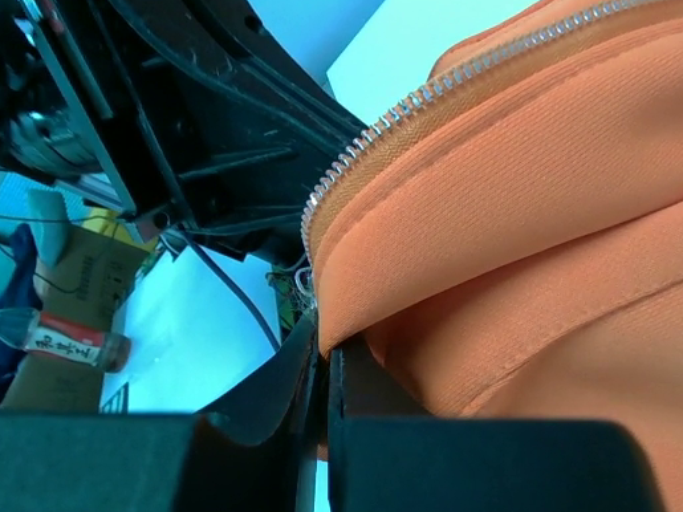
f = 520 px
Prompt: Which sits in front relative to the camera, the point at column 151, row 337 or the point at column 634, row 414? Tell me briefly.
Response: Pretty sure it's the point at column 634, row 414.

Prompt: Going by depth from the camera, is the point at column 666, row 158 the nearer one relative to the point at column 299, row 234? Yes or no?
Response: Yes.

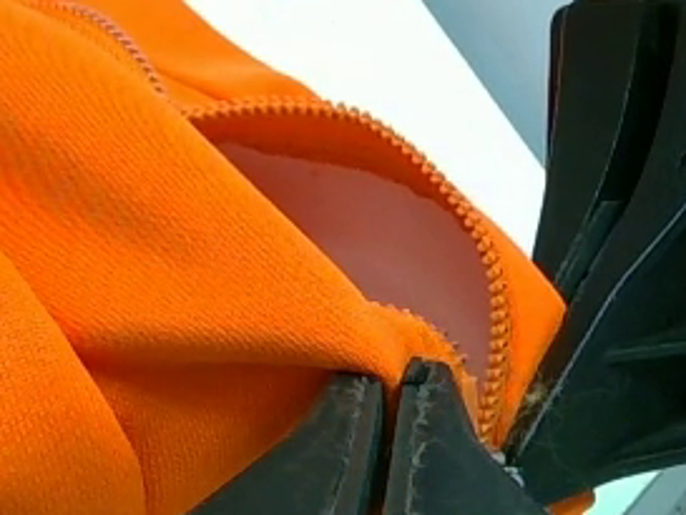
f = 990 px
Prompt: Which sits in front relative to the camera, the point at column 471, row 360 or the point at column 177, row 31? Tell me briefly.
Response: Pretty sure it's the point at column 471, row 360.

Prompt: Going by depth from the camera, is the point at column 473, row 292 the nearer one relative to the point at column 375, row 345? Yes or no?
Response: No.

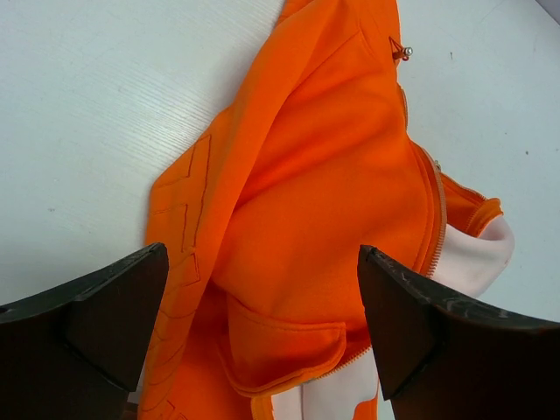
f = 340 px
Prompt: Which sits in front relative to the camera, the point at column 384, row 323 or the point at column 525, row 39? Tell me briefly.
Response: Pretty sure it's the point at column 384, row 323.

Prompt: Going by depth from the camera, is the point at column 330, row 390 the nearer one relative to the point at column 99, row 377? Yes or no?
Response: No.

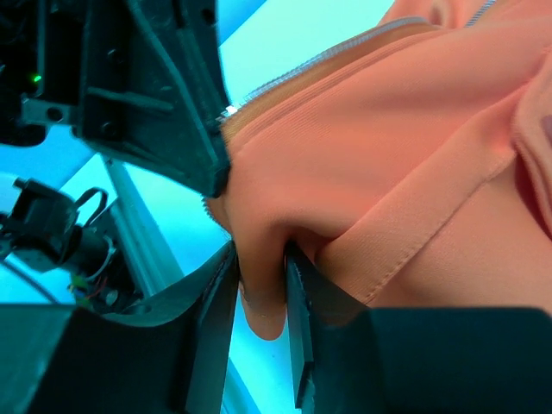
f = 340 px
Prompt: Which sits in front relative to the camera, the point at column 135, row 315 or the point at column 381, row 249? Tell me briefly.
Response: Pretty sure it's the point at column 135, row 315.

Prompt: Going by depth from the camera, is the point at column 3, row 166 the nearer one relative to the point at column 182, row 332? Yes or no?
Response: No.

